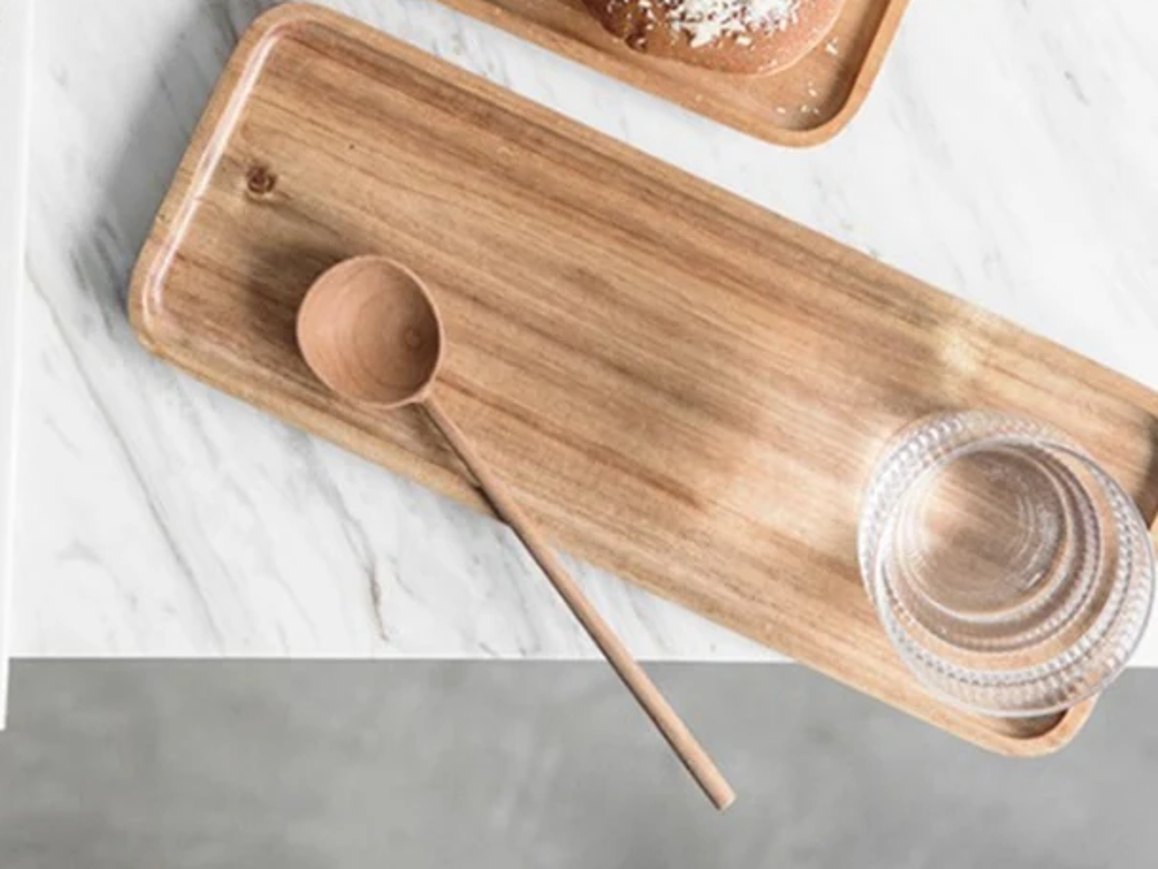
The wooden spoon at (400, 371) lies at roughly 0.749m from the camera.
